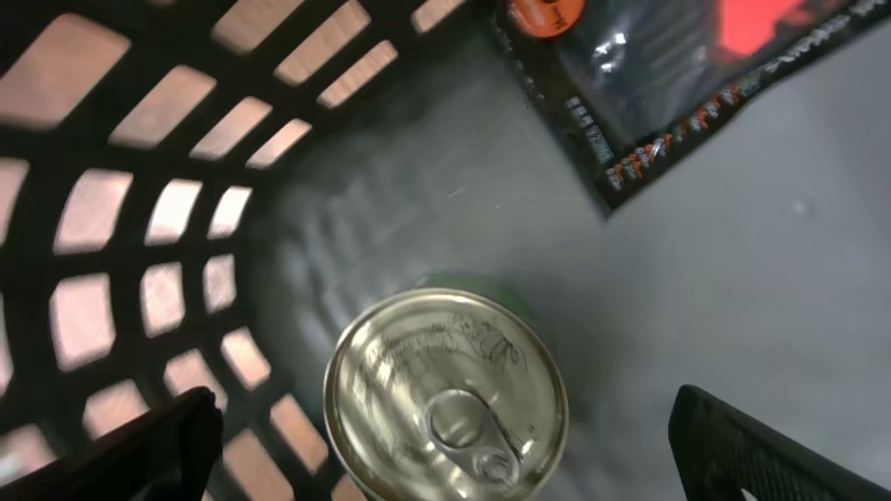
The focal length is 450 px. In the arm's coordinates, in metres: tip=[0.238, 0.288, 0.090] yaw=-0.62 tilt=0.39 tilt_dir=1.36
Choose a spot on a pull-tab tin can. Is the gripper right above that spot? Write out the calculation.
Pull-tab tin can: at (447, 411)
Spot straight below the gripper: (462, 357)
Offset right in the image ≈ -0.004 m
Offset up in the image ≈ -0.017 m
Image right, in the arm's axes = (cos(yaw), sin(yaw)) = (cos(-0.62), sin(-0.62)) = (0.814, -0.581)
Image up, in the arm's axes = (-sin(yaw), cos(yaw)) = (0.581, 0.814)
Move = offset right · image right + offset up · image up = -0.004 · (0.814, -0.581) + (-0.017) · (0.581, 0.814) = (-0.013, -0.012) m
Goal = tip + move = (0.238, 0.288) + (-0.013, -0.012) = (0.225, 0.276) m
Length of the move = √((-0.013)² + (-0.012)²) = 0.018 m
Lined up (within 0.02 m)? 0.018 < 0.02, so yes
